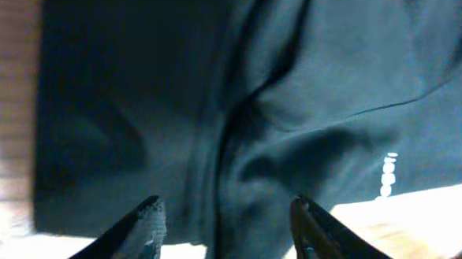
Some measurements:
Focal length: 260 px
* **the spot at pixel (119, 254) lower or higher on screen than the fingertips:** Lower.
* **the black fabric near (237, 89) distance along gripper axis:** 4.5 cm.
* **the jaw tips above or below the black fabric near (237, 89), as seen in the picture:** Below.
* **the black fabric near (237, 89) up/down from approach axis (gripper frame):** 3.0 cm up.
